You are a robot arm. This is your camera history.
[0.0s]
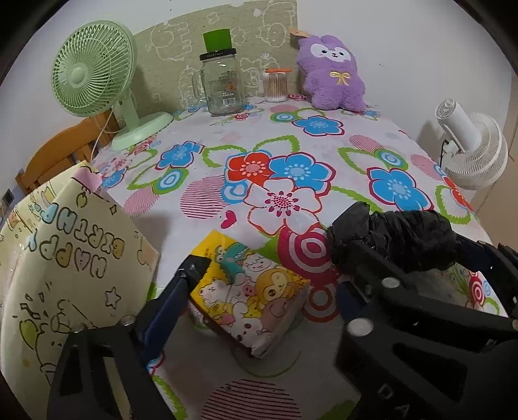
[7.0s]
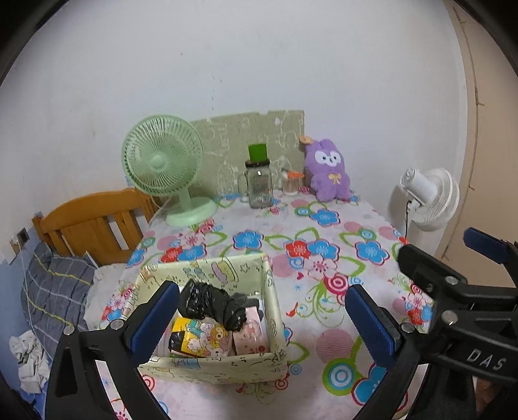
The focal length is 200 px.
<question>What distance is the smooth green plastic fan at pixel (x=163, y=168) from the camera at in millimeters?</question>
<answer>417</answer>
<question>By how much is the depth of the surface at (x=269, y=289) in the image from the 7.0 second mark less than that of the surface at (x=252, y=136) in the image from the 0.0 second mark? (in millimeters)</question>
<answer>42</answer>
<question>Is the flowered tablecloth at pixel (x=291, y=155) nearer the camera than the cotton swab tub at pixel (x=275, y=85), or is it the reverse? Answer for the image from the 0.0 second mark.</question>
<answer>flowered tablecloth</answer>
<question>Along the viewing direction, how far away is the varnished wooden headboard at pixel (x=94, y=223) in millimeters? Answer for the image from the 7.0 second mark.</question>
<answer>661</answer>
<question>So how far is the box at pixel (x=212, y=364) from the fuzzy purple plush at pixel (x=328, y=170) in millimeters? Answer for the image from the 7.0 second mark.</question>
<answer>585</answer>
